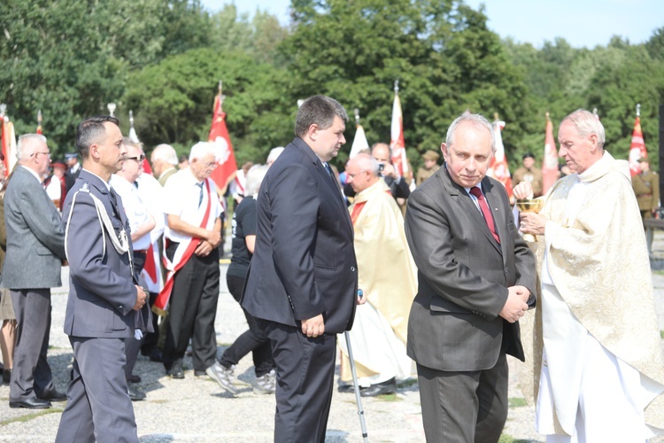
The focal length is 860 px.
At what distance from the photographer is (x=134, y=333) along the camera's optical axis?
15.3 feet

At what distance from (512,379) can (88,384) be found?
4.82 meters

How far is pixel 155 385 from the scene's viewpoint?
25.9 ft

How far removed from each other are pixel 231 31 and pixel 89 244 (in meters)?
65.9

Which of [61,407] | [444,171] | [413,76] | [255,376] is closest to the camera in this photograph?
[444,171]

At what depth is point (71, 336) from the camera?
14.9 feet

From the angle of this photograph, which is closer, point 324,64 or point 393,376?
point 393,376

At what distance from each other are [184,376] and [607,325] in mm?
4609

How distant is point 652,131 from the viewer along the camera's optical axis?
162 feet

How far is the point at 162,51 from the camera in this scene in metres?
55.7

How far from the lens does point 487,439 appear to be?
179 inches

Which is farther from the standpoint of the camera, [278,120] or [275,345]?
[278,120]

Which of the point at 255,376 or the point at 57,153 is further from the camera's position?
the point at 57,153

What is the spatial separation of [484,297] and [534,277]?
51 cm

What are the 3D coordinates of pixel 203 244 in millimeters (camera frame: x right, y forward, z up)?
(-1200, 7977, -210)

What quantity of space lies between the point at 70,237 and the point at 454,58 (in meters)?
37.9

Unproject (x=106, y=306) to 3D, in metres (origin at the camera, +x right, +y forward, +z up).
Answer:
(-1.19, 4.52, -0.45)

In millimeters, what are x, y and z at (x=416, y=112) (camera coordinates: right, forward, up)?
(3883, 39312, 4981)

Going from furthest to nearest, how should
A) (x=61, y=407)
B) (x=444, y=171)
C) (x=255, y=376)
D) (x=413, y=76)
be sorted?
(x=413, y=76) → (x=255, y=376) → (x=61, y=407) → (x=444, y=171)

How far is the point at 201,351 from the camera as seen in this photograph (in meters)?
8.15

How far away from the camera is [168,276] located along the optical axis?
805cm

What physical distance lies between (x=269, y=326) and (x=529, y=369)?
5.94 ft

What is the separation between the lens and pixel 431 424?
4305 mm
